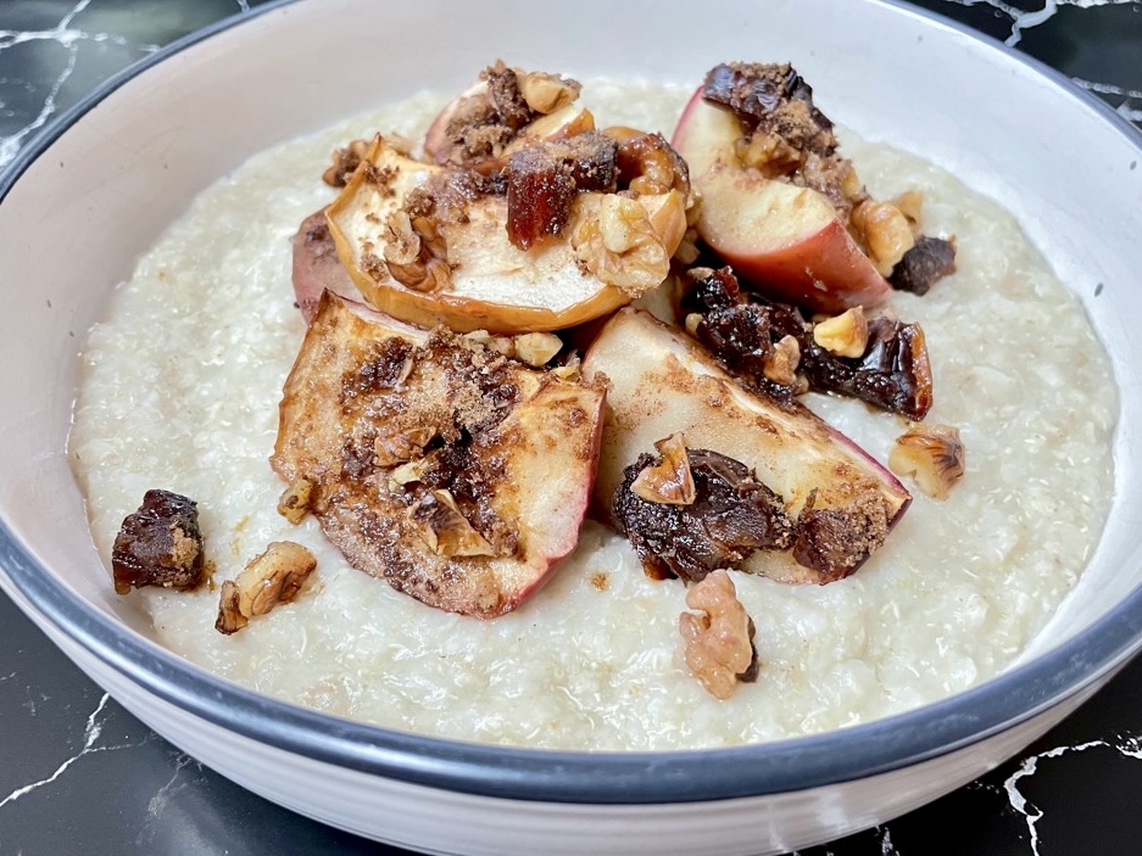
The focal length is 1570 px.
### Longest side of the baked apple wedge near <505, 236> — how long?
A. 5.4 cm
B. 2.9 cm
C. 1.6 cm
A.

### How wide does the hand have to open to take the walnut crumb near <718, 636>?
0.9 cm

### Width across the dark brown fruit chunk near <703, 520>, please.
1.8 cm

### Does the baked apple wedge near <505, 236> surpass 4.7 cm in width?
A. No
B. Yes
A.

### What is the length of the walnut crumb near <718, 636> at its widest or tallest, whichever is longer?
1.7 cm

